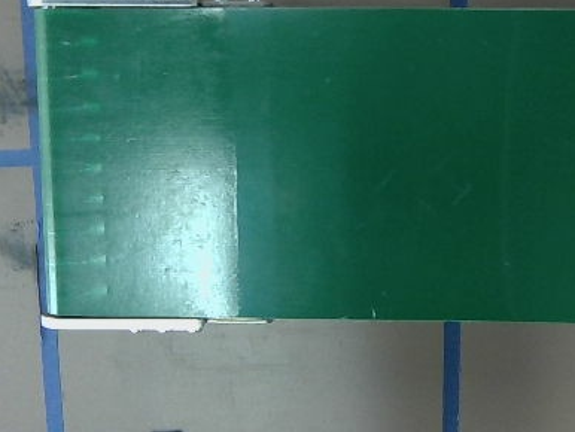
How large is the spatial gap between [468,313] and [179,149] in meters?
0.16

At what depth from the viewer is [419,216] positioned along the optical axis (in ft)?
1.08

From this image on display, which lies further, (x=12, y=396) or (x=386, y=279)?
(x=12, y=396)

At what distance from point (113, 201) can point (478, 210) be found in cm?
17.6

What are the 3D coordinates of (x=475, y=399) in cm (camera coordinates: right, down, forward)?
(11.4, 11.1, 41.2)

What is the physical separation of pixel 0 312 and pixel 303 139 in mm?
226

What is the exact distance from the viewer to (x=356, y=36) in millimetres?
319

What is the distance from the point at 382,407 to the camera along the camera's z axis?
418 mm

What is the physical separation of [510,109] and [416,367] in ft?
0.56

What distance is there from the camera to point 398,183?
32.7 cm

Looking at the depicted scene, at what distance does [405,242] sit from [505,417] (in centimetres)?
15.5

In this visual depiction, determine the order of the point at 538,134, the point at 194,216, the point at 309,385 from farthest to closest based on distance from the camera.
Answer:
the point at 309,385
the point at 194,216
the point at 538,134

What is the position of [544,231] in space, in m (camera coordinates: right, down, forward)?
(0.123, 0.008, 0.324)

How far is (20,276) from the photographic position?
42.6cm

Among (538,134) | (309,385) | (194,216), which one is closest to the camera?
(538,134)

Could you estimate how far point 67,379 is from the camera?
43.3 centimetres

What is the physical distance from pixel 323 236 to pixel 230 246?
46 mm

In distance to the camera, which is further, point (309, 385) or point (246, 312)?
point (309, 385)

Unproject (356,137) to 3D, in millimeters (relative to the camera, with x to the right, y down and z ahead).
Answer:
(33, -37, 326)

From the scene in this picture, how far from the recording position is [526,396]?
40.9 centimetres

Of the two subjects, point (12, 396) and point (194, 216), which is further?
point (12, 396)

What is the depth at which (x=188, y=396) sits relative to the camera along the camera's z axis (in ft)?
1.41

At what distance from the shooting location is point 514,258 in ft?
1.07
